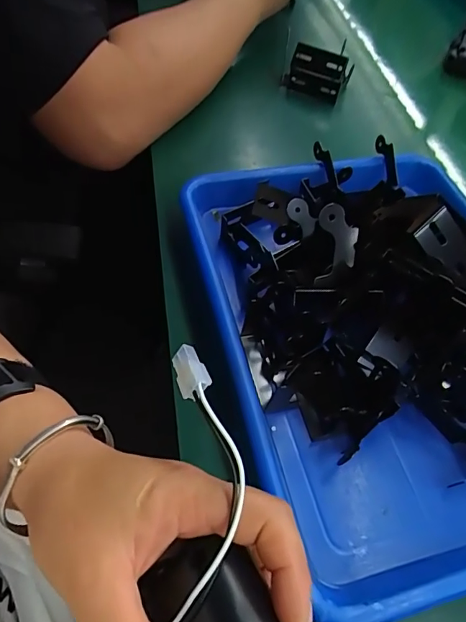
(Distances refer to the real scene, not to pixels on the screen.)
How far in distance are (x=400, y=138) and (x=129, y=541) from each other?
0.527 metres

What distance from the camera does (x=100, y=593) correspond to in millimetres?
160

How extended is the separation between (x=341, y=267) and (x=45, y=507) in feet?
0.670

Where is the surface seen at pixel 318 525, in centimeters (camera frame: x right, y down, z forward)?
(5.0, 12.3, 26.4)

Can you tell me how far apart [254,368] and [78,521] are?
0.211 m

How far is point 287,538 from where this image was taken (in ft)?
0.541

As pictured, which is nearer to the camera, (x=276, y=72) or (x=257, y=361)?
(x=257, y=361)

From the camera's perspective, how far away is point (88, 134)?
40.8cm

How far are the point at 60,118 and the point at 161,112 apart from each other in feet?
0.286

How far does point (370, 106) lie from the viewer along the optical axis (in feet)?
1.741

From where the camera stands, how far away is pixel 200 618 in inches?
6.38

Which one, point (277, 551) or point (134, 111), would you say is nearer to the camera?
point (277, 551)

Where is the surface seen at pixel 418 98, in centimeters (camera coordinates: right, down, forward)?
(50.8, -58.1, 125.7)

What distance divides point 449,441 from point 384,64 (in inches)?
47.22

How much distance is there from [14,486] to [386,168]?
1.272 feet

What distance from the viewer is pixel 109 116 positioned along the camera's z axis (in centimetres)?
38.9

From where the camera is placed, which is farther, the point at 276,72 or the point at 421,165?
the point at 276,72

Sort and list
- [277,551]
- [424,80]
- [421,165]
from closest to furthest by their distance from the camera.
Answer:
1. [277,551]
2. [421,165]
3. [424,80]

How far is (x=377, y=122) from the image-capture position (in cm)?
52.9

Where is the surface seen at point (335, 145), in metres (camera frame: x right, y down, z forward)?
(0.119, -0.191, 0.531)

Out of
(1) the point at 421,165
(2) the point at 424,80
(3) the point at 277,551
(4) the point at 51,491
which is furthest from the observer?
(2) the point at 424,80

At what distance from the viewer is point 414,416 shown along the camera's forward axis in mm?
290

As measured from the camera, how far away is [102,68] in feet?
1.188
